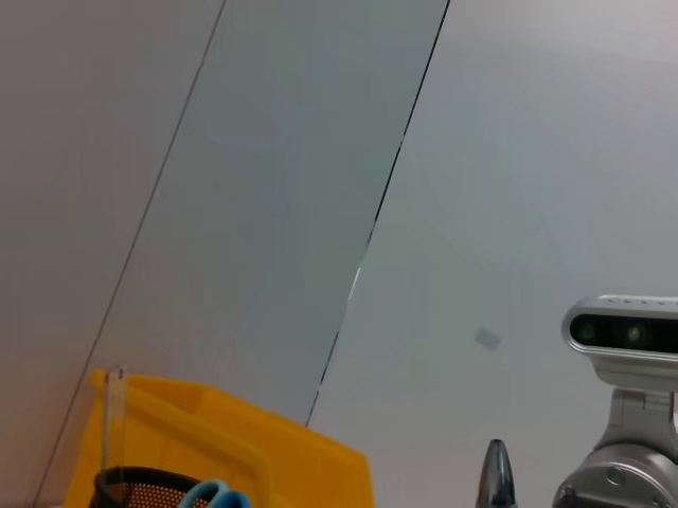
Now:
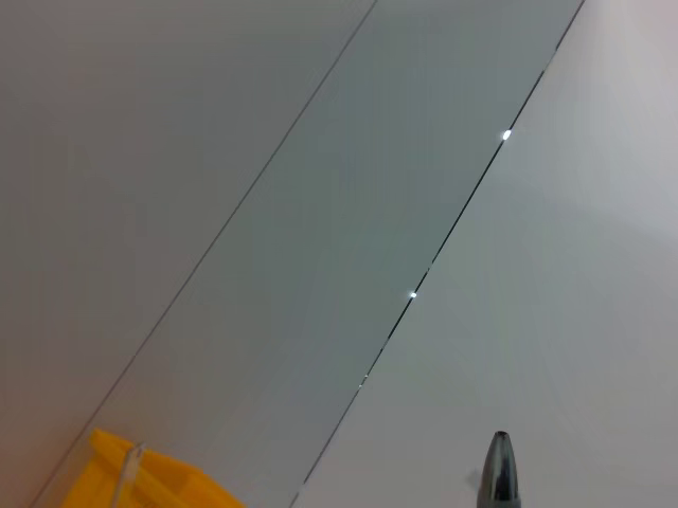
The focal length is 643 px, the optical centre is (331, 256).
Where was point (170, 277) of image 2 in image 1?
[128, 206]
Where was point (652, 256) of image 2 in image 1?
[620, 85]
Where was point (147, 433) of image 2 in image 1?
[150, 363]
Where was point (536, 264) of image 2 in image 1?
[506, 120]
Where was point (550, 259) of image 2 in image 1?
[519, 112]
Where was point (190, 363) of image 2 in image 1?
[174, 288]
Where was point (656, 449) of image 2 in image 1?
[652, 274]
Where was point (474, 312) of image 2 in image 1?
[452, 183]
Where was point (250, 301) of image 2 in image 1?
[220, 215]
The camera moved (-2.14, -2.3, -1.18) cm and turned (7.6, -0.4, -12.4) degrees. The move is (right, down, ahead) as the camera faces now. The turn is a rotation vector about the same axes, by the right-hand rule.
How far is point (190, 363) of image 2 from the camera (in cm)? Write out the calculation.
In image 1: (174, 288)
Lens distortion: small
Without the rotation = (174, 288) rotated by (-7.6, 0.4, 12.4) degrees = (164, 339)
Shift in x = 164 - 190 = -26 px
Pixels from centre = 164 - 331 = -167 px
Depth = (focal length * move right - pixels from centre * move ahead) / shift = (643 * (-2.14) - (-167) * (-1.18)) / (-26) = (-1376.02 - 197.06) / (-26) = -1573.08 / (-26) = 60.5 cm
